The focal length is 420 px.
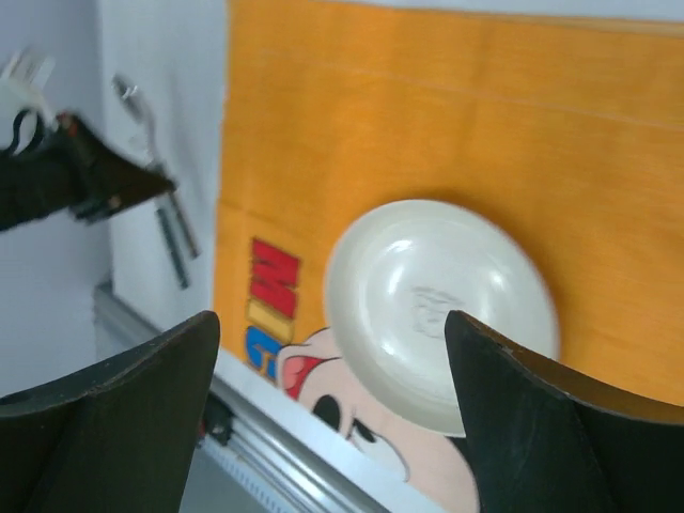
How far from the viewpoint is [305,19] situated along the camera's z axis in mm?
365

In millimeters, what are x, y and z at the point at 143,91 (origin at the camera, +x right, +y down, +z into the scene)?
(-259, -220, 542)

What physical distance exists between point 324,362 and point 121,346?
50.1cm

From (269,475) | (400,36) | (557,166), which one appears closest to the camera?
(557,166)

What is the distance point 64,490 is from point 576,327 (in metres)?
0.304

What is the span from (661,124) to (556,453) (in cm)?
24.4

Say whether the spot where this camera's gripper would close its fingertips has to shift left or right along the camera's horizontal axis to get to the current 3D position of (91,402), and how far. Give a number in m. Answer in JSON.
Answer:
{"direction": "left", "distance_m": 0.040}

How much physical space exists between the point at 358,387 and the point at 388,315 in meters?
0.097

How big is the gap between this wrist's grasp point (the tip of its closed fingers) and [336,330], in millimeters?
252

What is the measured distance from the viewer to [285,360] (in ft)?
1.612

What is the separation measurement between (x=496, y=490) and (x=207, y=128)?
47.2 centimetres

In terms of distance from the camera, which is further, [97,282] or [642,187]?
[97,282]

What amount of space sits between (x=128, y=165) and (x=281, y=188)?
157mm

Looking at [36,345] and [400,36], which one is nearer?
[400,36]

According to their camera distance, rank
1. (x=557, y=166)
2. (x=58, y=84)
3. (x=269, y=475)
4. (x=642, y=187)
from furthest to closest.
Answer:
(x=58, y=84) > (x=269, y=475) > (x=557, y=166) > (x=642, y=187)

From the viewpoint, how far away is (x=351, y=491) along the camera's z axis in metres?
0.482

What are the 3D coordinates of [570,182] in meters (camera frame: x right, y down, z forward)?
(0.149, -0.051, 0.271)

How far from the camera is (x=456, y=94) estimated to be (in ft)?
0.991

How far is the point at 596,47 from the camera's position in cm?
24.6

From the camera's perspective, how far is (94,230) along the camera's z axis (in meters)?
0.739

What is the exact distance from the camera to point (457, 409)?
35.3cm

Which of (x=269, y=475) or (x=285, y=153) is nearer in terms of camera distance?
(x=285, y=153)

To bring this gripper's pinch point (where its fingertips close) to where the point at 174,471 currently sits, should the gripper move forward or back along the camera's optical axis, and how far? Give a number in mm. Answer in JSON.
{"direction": "back", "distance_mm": 41}

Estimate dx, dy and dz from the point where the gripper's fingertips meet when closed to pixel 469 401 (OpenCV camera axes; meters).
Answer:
(0.041, 0.021, -0.027)

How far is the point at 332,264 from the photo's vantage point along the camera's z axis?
37.8 centimetres

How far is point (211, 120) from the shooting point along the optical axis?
47.4 centimetres

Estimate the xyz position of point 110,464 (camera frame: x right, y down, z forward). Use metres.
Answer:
(-0.043, 0.038, 0.077)
